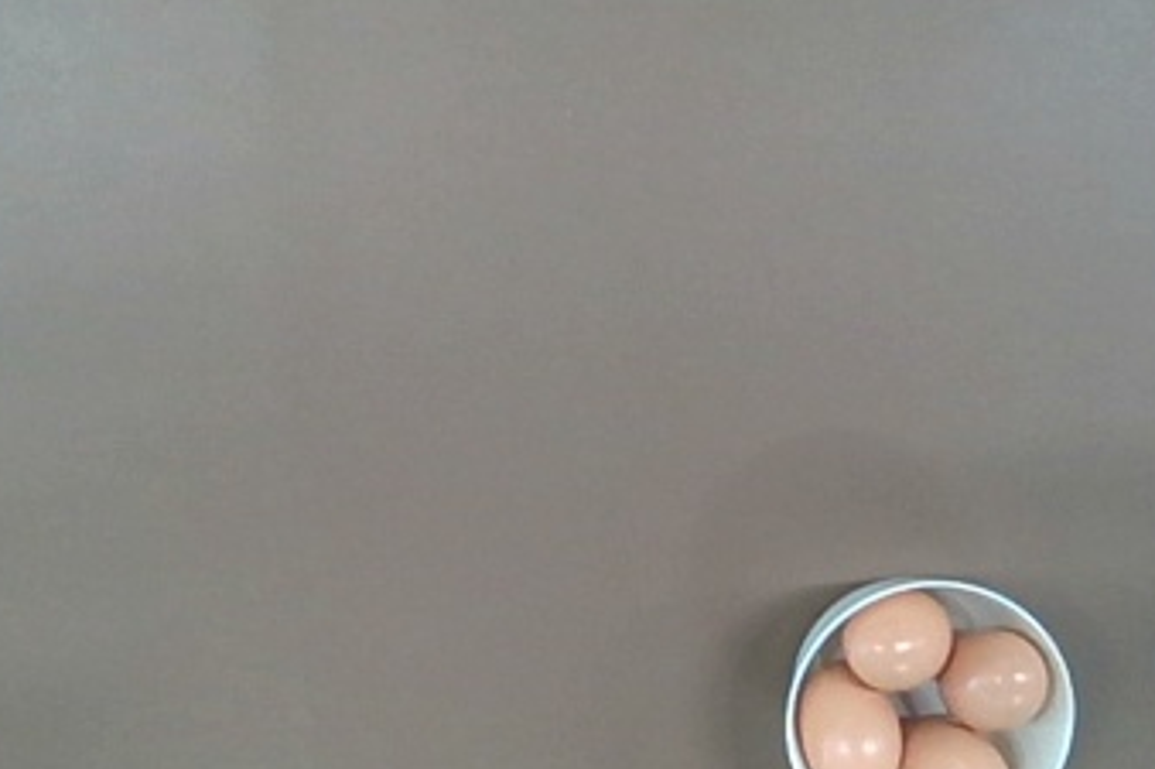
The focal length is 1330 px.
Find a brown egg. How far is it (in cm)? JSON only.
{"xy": [996, 685], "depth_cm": 53.8}
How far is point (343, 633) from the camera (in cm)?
57.8
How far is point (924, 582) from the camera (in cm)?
54.9
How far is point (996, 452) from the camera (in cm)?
57.1
